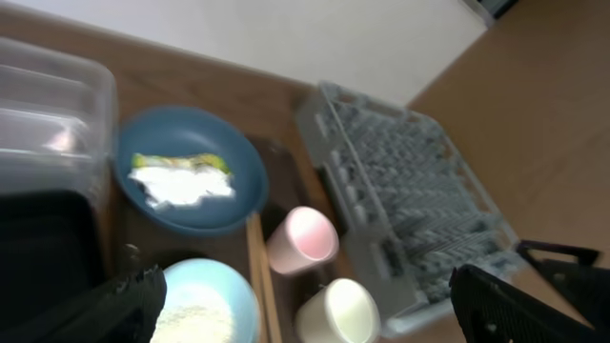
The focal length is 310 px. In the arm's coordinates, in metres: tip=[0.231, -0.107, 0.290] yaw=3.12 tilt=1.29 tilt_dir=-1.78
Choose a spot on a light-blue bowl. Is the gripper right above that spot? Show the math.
Light-blue bowl: at (195, 272)
Spot straight below the gripper: below the picture
Offset right in the picture ≈ 0.025 m
Offset up in the picture ≈ 0.119 m
Picture right, in the arm's axes = (cos(yaw), sin(yaw)) = (cos(3.12), sin(3.12)) = (-1.000, 0.022)
Picture up, in the arm's axes = (-sin(yaw), cos(yaw)) = (-0.022, -1.000)
Move = offset right · picture right + offset up · picture up = 0.025 · (-1.000, 0.022) + 0.119 · (-0.022, -1.000) = (-0.028, -0.118) m
Goal = tip + move = (0.231, -0.107) + (-0.028, -0.118) = (0.203, -0.225) m
Distance to move = √((-0.028)² + (-0.118)²) = 0.121 m
Lined up (within 0.02 m)? 0.121 ≥ 0.02, so no
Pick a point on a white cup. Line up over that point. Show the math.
White cup: at (337, 317)
Spot straight below the gripper: below the picture
Offset right in the picture ≈ 0.194 m
Offset up in the picture ≈ 0.094 m
Picture right, in the arm's axes = (cos(yaw), sin(yaw)) = (cos(3.12), sin(3.12)) = (-1.000, 0.022)
Picture up, in the arm's axes = (-sin(yaw), cos(yaw)) = (-0.022, -1.000)
Move = offset right · picture right + offset up · picture up = 0.194 · (-1.000, 0.022) + 0.094 · (-0.022, -1.000) = (-0.196, -0.090) m
Goal = tip + move = (0.231, -0.107) + (-0.196, -0.090) = (0.035, -0.197) m
Distance to move = √((-0.196)² + (-0.090)²) = 0.216 m
Already lined up (within 0.02 m)? 0.216 ≥ 0.02, so no
